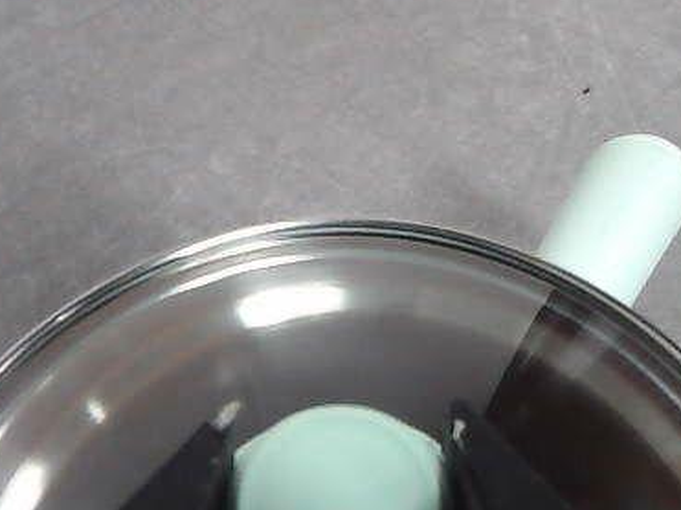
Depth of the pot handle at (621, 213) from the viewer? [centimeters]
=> 22.7
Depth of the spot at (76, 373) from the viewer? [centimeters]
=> 16.5
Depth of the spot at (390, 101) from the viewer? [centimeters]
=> 41.7
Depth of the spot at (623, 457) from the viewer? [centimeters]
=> 16.6
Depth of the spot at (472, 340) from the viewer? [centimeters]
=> 17.9
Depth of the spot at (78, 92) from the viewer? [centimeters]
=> 41.9
